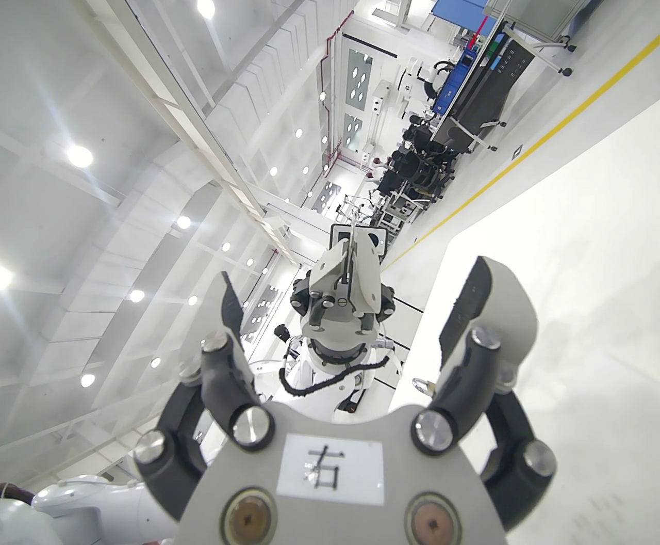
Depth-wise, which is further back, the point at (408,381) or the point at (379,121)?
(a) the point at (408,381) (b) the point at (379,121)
(b)

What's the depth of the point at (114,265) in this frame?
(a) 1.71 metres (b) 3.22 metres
(b)

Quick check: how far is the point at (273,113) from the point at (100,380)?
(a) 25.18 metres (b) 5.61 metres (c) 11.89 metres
(b)

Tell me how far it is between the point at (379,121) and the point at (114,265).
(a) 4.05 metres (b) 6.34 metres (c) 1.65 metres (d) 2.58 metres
(b)

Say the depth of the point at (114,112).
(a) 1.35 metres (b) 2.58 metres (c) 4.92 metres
(b)

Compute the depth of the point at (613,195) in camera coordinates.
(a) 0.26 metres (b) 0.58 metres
(a)

